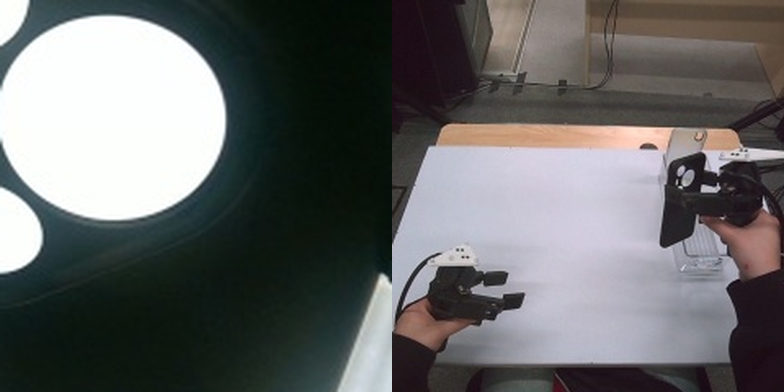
Between pixel x=178, y=210 and pixel x=146, y=237, what's the distance? Use centimetres. Answer: 0.6
How far back from the lens is pixel x=146, y=237? Use centimetres. Answer: 8.6
From where this photo was taken, how far away is pixel x=178, y=210? Use centimetres. Answer: 8.5
Camera-to-pixel x=143, y=210 range? Use centimetres. Answer: 8.5
Quick one: depth of pixel x=146, y=264? Use centimetres. Answer: 8.8
